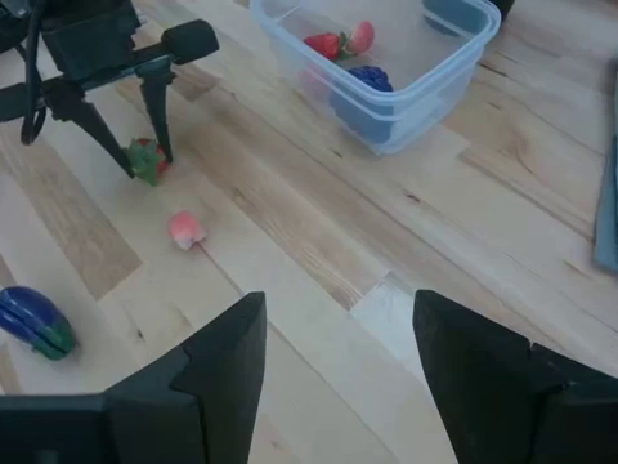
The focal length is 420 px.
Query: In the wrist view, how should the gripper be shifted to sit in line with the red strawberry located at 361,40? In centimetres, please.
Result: 4.5 to the right, 8.8 up
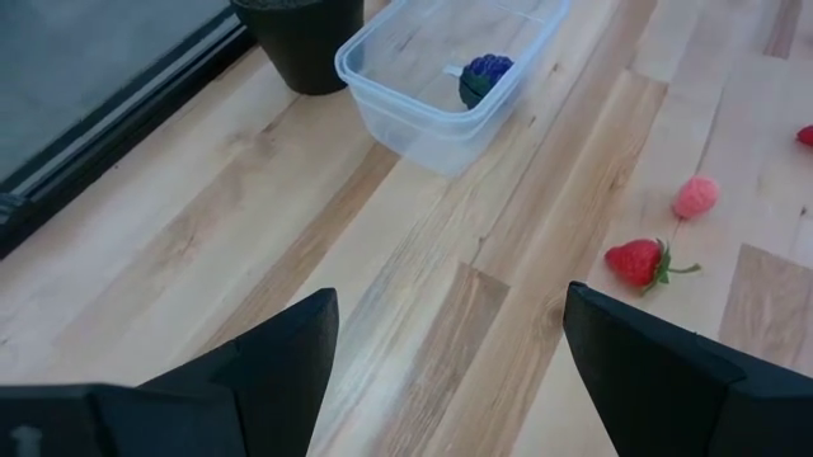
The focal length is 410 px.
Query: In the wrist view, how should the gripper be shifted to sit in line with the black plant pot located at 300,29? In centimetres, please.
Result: 9.8 to the left, 9.6 up
